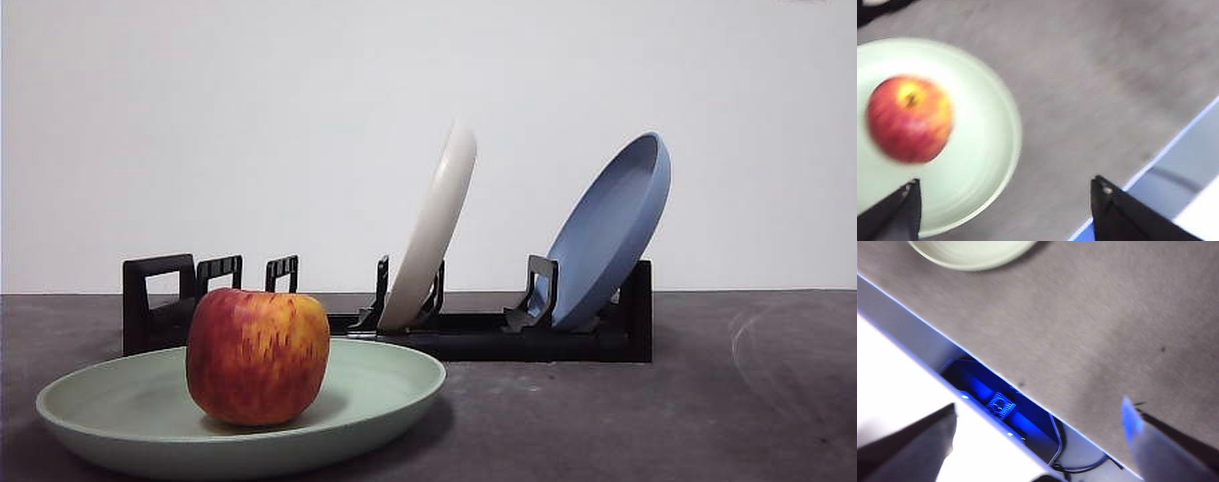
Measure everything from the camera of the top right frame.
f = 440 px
Let's figure out how wide the apple at (x=910, y=119) is. Use inches. No need to be exact.
3 in.

